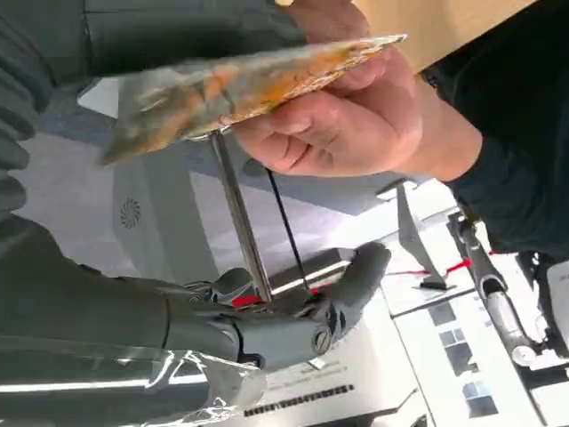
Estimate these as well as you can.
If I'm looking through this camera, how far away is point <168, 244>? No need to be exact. 111 centimeters
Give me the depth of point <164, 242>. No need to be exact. 110 centimeters
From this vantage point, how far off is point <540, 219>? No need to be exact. 60 centimeters
